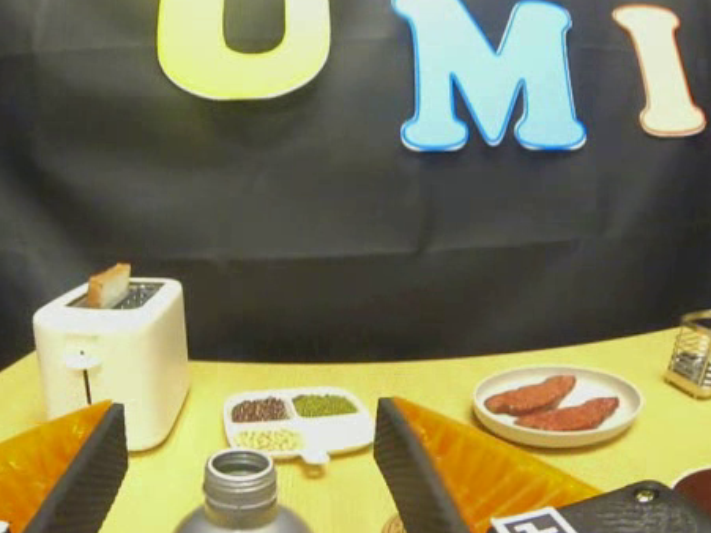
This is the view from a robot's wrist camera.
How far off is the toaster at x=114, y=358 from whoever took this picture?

378 millimetres

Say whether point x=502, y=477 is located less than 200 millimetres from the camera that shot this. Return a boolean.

True

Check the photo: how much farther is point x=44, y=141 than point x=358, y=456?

201 millimetres

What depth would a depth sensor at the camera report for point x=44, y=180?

666 millimetres

